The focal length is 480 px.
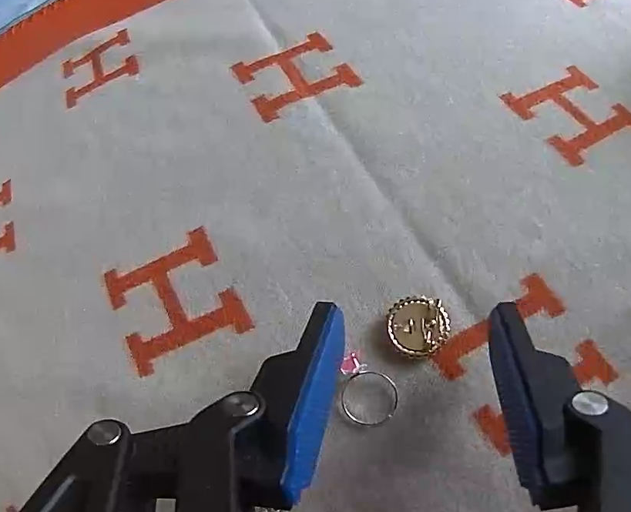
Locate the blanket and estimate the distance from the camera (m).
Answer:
(354, 133), 0.179 m

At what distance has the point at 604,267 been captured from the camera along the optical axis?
139 millimetres

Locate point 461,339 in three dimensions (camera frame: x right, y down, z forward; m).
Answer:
(0.044, 0.026, 0.140)

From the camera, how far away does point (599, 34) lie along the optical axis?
18.4 cm

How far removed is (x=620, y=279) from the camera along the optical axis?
5.34 inches

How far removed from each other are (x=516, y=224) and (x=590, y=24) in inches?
5.14

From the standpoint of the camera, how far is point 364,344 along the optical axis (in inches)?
5.69

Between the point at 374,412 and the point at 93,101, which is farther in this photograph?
the point at 93,101

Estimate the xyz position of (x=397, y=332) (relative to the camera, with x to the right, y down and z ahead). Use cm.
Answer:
(2.4, 2.3, 14.2)

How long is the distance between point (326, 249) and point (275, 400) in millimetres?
81

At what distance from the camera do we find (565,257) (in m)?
0.143

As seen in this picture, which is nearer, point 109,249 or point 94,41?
point 109,249

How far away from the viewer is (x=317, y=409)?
0.296 ft

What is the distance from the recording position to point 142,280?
0.167m

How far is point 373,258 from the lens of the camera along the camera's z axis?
15.6 cm

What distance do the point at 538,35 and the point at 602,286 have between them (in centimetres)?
12.9

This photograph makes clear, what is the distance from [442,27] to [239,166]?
116 millimetres
